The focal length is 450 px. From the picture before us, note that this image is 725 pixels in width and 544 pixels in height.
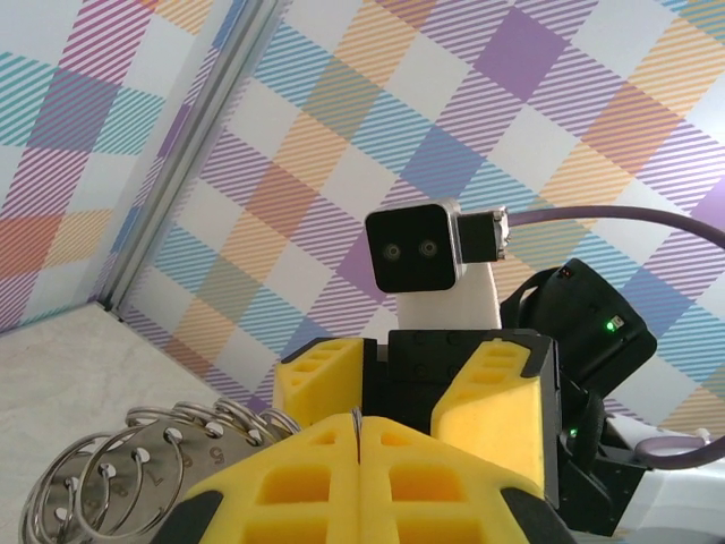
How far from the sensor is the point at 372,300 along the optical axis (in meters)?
0.699

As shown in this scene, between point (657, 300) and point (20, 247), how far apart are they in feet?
2.730

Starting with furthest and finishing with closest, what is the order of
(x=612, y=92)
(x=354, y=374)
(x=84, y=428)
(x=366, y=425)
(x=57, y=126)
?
(x=612, y=92) → (x=84, y=428) → (x=57, y=126) → (x=354, y=374) → (x=366, y=425)

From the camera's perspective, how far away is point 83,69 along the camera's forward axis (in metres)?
0.449

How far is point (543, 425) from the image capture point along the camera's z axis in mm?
131

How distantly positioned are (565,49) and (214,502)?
2.214ft

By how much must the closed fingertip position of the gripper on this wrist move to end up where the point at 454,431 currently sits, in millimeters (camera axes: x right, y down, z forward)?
(26, 7, 27)

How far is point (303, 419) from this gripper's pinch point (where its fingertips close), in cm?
6.4

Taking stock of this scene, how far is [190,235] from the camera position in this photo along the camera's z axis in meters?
0.734

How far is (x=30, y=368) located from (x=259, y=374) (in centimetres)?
33.0

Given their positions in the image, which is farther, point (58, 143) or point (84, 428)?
point (84, 428)

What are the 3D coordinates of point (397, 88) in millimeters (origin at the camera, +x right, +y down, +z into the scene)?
(58, -261, 627)

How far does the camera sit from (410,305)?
22.1 centimetres

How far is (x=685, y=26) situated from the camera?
0.545 metres

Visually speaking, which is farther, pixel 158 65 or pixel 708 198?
pixel 708 198

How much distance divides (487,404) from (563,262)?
57.4 cm

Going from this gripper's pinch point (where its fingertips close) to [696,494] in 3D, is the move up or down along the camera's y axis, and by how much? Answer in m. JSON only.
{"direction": "down", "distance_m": 0.101}

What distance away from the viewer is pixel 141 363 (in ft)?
2.152

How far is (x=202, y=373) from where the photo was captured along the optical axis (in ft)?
2.571

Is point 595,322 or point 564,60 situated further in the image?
point 564,60

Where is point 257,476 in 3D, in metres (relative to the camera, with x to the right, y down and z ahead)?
(-0.015, 0.031, 0.068)

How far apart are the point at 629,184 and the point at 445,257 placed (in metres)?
0.526

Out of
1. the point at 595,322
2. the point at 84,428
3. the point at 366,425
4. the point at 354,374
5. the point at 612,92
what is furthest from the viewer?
the point at 612,92

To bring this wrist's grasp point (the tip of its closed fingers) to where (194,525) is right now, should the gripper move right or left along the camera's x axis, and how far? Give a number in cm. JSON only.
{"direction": "left", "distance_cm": 2.1}

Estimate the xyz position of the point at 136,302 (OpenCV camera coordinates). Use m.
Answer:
(-0.386, 0.050, 0.778)

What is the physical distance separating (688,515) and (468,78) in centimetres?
53.5

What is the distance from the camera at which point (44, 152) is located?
0.469 m
